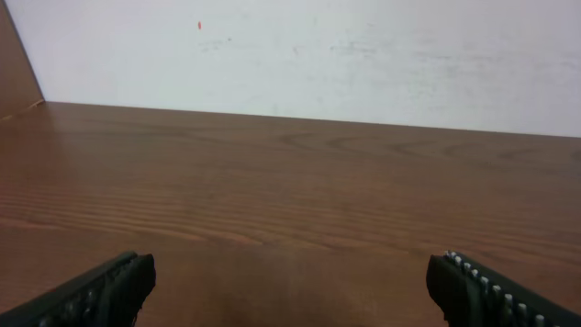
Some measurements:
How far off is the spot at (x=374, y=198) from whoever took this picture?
roughly 0.398 m

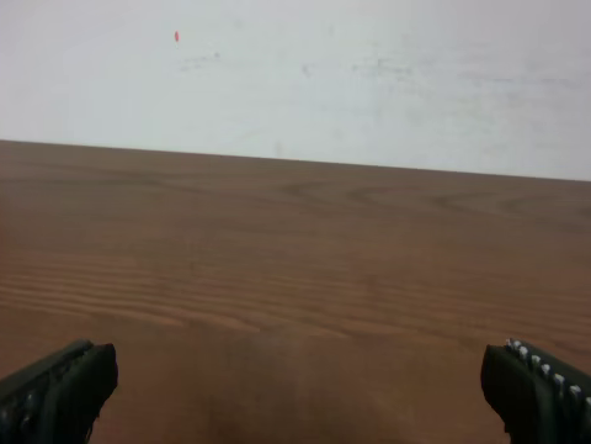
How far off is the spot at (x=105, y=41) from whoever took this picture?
roughly 0.548 m

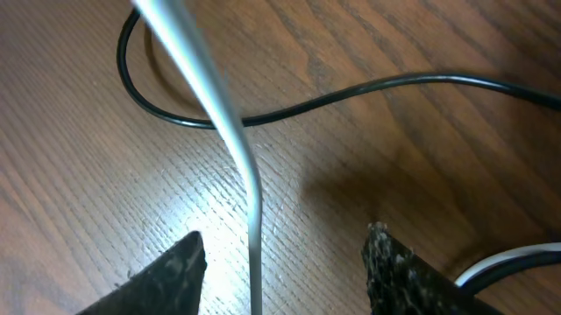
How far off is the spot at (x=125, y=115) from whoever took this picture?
roughly 0.167 m

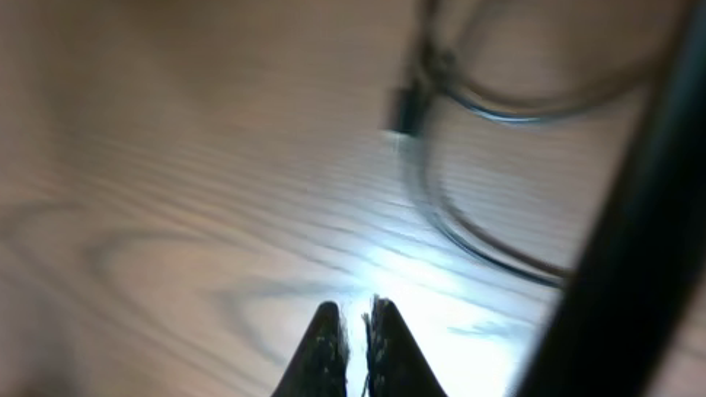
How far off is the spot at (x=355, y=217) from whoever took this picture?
roughly 0.252 m

